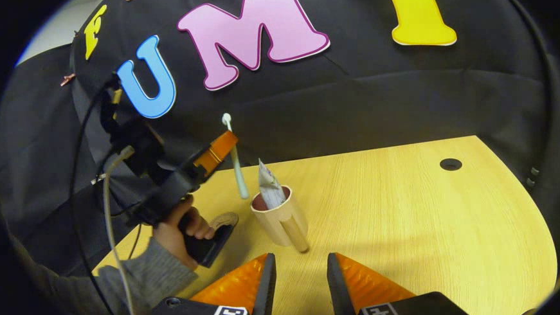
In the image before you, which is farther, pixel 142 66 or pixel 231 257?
pixel 142 66

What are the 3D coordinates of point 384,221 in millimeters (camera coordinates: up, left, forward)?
(-119, -171, 294)

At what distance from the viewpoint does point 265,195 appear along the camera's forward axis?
31.9 cm

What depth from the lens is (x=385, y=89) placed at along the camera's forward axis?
1.350ft

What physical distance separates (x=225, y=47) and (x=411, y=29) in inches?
17.50

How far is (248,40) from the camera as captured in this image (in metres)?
0.422

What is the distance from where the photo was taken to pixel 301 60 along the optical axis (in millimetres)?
429

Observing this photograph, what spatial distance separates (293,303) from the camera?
221mm

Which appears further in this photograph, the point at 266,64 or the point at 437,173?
the point at 266,64

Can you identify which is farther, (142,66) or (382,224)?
(142,66)

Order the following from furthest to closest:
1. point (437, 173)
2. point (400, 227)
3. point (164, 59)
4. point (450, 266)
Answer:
1. point (164, 59)
2. point (437, 173)
3. point (400, 227)
4. point (450, 266)

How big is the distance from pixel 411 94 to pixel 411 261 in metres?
0.404

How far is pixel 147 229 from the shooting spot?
0.562 metres

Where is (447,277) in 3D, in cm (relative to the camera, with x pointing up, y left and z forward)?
(-17.0, -20.5, 14.8)

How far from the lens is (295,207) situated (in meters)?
0.319

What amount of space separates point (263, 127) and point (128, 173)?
0.743 metres

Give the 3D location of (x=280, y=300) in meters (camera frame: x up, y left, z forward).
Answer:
(-0.234, 0.004, 0.232)

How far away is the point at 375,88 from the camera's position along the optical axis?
0.420m

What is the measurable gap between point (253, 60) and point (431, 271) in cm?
58.0

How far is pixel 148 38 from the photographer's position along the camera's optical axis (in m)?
0.455

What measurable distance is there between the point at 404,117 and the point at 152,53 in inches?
30.22

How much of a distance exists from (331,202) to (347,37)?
0.407 meters

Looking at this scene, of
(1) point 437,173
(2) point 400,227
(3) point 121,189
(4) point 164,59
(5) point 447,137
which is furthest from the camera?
(3) point 121,189
